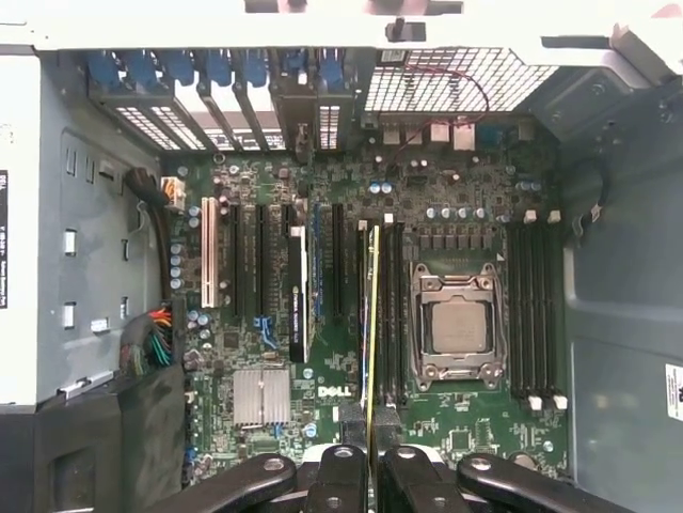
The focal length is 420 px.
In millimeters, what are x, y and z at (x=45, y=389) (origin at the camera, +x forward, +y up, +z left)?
(199, -60, 140)

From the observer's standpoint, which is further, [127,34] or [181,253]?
[181,253]

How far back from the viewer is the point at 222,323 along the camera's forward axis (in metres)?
0.340

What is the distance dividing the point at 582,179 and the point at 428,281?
142 millimetres

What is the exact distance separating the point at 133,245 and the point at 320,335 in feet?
0.507

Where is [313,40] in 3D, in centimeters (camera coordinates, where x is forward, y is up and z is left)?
(19.7, 10.4, 1.2)

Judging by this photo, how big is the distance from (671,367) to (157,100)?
1.100ft

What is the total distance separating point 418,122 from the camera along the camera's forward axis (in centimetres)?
32.9

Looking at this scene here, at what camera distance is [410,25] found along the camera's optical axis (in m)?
0.200

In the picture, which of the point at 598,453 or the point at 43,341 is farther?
the point at 598,453

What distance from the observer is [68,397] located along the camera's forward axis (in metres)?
0.210

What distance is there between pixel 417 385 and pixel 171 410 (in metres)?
0.186

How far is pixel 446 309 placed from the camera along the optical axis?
0.339 metres

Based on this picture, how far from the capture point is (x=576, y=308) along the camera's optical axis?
337 millimetres

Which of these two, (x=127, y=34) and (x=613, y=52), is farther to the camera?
(x=613, y=52)

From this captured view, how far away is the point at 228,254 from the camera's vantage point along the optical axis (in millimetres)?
342

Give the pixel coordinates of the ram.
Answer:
(374, 321)

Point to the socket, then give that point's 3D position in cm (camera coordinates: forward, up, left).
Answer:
[461,325], at (33.8, -5.0, -9.8)

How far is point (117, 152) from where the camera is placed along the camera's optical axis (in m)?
0.272
